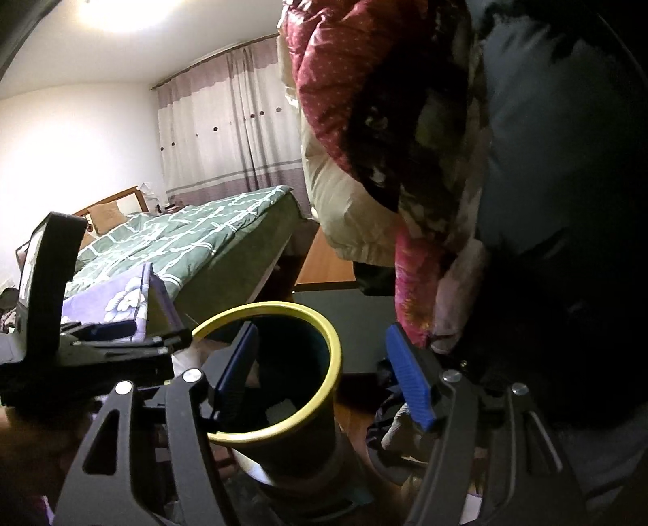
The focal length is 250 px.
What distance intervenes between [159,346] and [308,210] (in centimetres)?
281.4

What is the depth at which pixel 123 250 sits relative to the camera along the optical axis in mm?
1331

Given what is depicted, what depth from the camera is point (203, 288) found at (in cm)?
90.8

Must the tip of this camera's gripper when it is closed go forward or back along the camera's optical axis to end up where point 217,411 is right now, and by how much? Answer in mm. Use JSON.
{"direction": "back", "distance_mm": 67}

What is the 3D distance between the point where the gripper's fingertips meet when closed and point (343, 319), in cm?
52.1

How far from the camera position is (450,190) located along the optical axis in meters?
0.15

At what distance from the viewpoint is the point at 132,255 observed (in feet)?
3.88

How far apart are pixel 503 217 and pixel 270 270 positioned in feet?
4.86

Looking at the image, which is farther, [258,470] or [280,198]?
[280,198]

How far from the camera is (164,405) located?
0.197 feet

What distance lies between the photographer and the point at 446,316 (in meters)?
0.17

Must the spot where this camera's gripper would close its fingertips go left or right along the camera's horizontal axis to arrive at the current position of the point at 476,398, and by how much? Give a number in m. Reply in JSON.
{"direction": "right", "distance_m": 0.048}

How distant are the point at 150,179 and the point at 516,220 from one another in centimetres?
371.8

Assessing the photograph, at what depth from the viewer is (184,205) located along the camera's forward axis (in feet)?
10.04

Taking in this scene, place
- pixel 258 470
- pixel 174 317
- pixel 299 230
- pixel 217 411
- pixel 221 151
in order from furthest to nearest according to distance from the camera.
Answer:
pixel 221 151 → pixel 299 230 → pixel 174 317 → pixel 258 470 → pixel 217 411

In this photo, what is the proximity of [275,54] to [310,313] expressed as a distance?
3155mm

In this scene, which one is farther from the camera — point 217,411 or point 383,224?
point 383,224

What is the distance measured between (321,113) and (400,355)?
164 millimetres

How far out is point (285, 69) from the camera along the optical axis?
0.26m

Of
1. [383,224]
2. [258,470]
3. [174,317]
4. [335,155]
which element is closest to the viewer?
[335,155]

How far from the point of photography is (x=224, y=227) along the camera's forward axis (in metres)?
1.25

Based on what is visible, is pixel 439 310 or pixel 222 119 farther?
pixel 222 119

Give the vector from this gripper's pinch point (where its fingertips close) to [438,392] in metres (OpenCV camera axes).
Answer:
(0.038, 0.006, -0.060)

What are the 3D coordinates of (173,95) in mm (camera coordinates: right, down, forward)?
(-2050, -2362, 2393)

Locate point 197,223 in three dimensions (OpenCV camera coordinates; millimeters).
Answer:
(-813, -273, 1480)

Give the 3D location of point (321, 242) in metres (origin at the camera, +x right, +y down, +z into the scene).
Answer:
(0.001, -0.080, 0.885)
